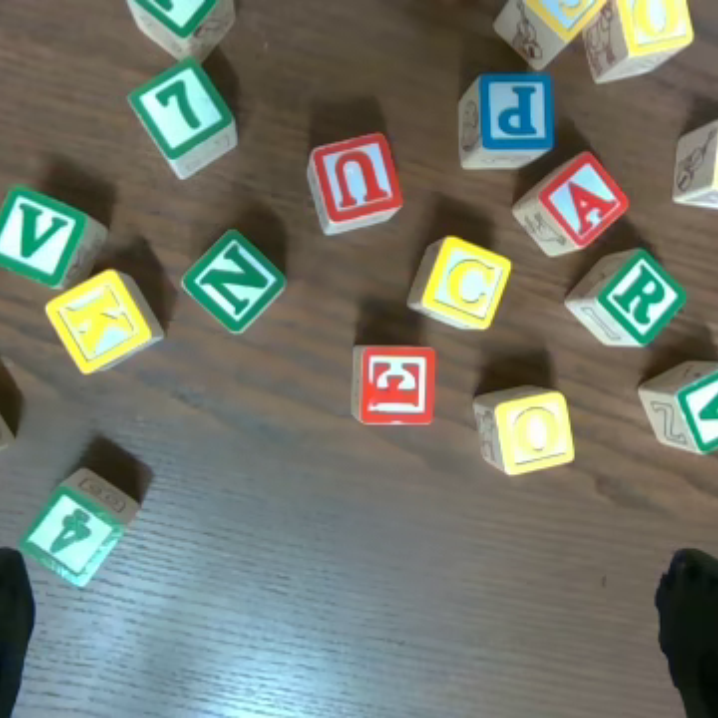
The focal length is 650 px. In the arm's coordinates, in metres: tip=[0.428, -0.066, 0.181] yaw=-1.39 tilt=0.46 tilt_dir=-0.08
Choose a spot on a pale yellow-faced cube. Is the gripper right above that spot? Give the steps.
Pale yellow-faced cube: at (523, 415)
Going straight down, the gripper lands at: (281, 433)
Offset right in the picture ≈ 0.097 m
Offset up in the picture ≈ 0.011 m
Picture right, in the arm's axes = (cos(yaw), sin(yaw)) = (cos(-1.39), sin(-1.39)) = (0.180, -0.984)
Picture up, in the arm's axes = (-sin(yaw), cos(yaw)) = (0.984, 0.180)
Move = offset right × picture right + offset up × picture up = 0.097 × (0.180, -0.984) + 0.011 × (0.984, 0.180) = (0.028, -0.093) m
Target = tip + move = (0.428, -0.066) + (0.028, -0.093) = (0.456, -0.159) m
Length of the move = √(0.028² + (-0.093)²) = 0.097 m
Lined up (within 0.02 m)? 0.097 ≥ 0.02, so no
